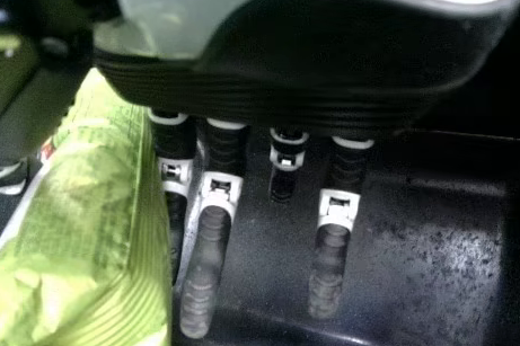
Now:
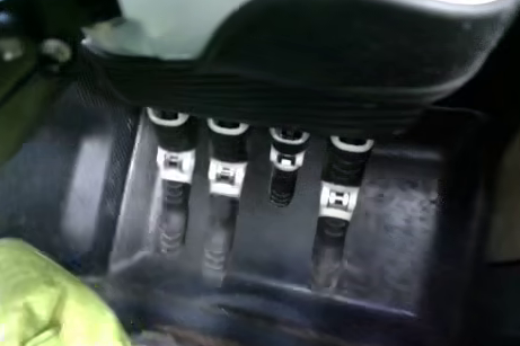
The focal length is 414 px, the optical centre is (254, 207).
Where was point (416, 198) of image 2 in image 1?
[478, 239]
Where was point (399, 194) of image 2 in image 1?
[459, 234]
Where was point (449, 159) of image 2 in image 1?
[513, 194]
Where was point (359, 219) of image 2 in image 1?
[413, 260]
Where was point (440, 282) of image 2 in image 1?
[505, 331]
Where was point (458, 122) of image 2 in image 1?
out of view
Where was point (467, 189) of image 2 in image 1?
out of view
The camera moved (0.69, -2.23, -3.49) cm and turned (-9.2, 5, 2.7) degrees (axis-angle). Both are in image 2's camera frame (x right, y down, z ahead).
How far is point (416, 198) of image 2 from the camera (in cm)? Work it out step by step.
Match in image 1: (478, 239)
Lens distortion: too large to triangulate
Estimated depth ~ 32.5 cm
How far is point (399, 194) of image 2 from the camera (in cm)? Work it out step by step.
Match in image 1: (459, 234)
Lens distortion: too large to triangulate
Estimated depth ~ 33.1 cm
